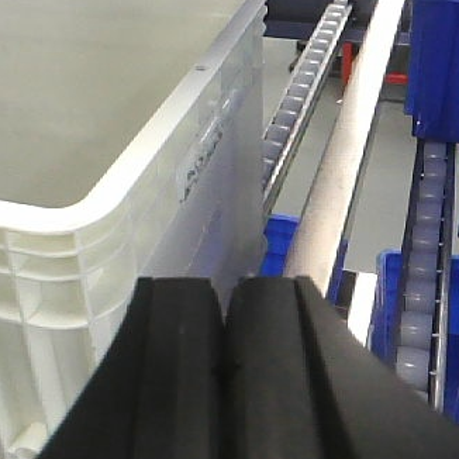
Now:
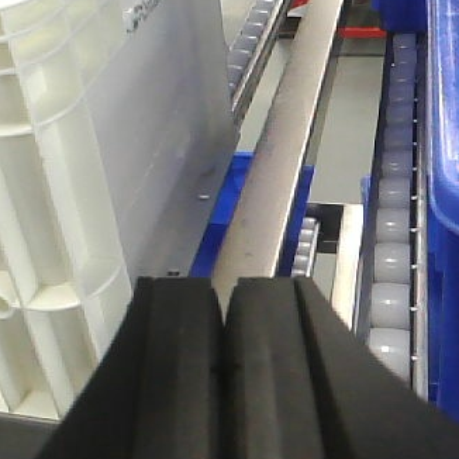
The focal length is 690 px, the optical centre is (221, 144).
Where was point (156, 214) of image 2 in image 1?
hidden
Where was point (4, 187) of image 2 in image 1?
[54, 363]
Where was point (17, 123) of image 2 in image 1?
[74, 315]
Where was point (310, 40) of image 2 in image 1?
[342, 146]
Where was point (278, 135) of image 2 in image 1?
[305, 258]
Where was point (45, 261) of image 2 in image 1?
hidden
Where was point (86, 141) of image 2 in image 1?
hidden
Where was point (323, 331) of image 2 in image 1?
on the gripper
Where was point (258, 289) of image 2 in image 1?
on the gripper
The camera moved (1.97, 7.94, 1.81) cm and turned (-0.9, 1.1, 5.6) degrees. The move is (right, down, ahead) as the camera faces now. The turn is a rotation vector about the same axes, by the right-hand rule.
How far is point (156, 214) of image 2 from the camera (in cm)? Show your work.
In image 1: hidden, so can't triangulate
Depth by eye ≈ 42.3 cm
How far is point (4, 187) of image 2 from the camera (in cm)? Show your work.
In image 1: (54, 363)
Lens distortion: small
Corrected for the turn = (54, 363) rotated by (0.9, -1.1, -5.6) degrees = (62, 368)
Parallax in y = 368 - 187 = 181 px
Pixels from centre = 368 - 144 = 224 px
Depth = (focal length · move down - pixels from centre · move ahead) / parallax = (690 · 7.94 - 224 · 1.81) / 181 = (5478.6 - 405.44) / 181 = 5073.16 / 181 = 28.0 cm
